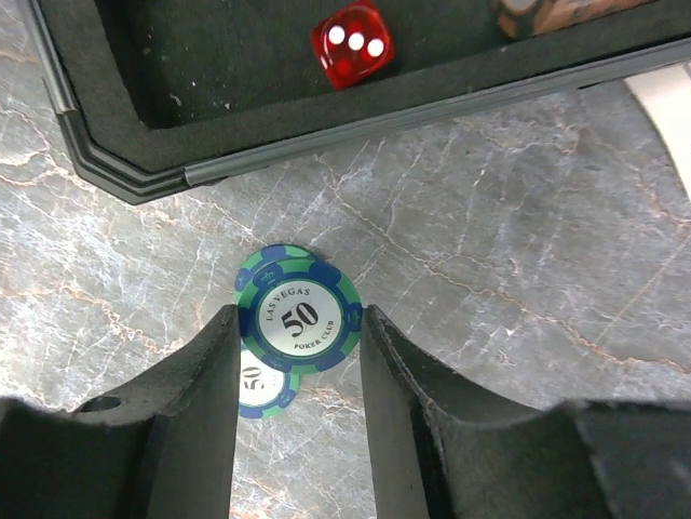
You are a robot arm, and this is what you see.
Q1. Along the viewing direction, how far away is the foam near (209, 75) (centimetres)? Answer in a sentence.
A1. From the lens, the foam near (209, 75) is about 13.5 centimetres away.

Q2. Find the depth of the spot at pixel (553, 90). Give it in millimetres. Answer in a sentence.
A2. The range from the camera to the spot at pixel (553, 90) is 127 millimetres.

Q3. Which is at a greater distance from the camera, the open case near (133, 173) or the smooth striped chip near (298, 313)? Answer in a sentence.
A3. Of the open case near (133, 173) and the smooth striped chip near (298, 313), the one farther from the camera is the smooth striped chip.

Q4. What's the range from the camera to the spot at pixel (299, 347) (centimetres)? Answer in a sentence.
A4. Along the camera's viewing axis, the spot at pixel (299, 347) is 14.6 centimetres out.

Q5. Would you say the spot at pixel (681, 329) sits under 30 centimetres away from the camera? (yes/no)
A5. yes

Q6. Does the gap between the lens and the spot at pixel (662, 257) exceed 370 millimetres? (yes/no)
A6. no

